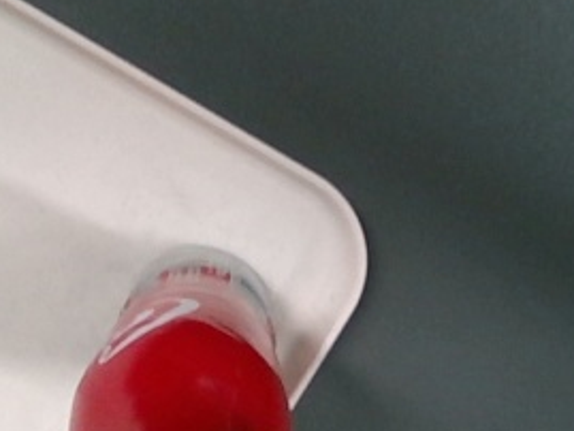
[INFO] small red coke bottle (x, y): <182, 410>
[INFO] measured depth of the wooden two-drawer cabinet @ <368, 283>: Not in this picture.
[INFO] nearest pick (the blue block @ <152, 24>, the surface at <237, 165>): Not found.
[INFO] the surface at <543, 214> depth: 30.7 centimeters.
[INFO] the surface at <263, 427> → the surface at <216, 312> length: 4.0 centimeters.
